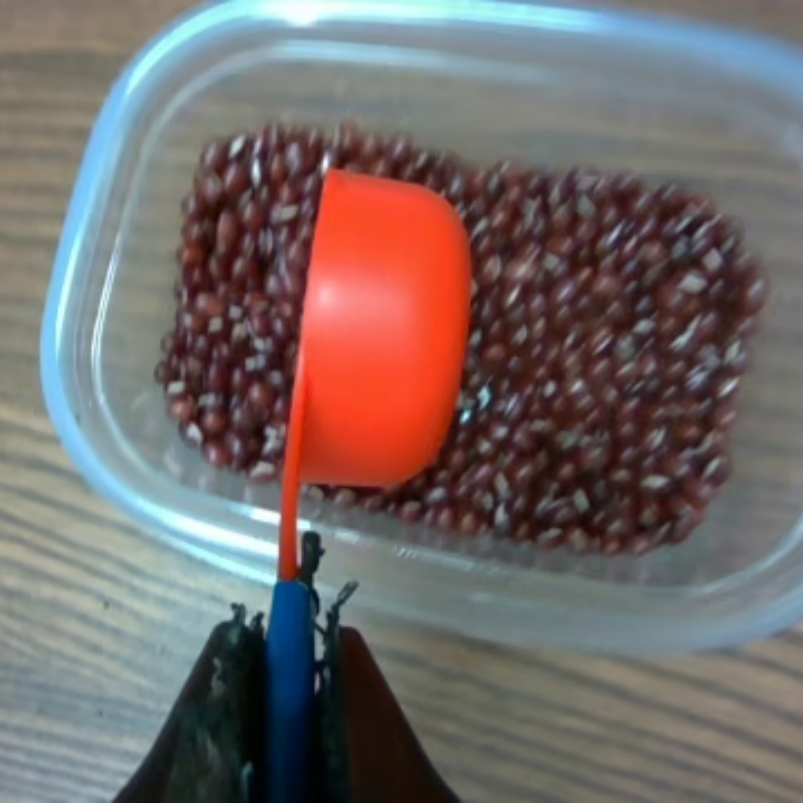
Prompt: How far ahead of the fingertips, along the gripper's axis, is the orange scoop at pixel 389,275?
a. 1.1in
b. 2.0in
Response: b. 2.0in

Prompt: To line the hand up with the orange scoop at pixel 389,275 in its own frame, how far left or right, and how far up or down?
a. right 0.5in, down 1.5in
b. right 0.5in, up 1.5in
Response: b. right 0.5in, up 1.5in

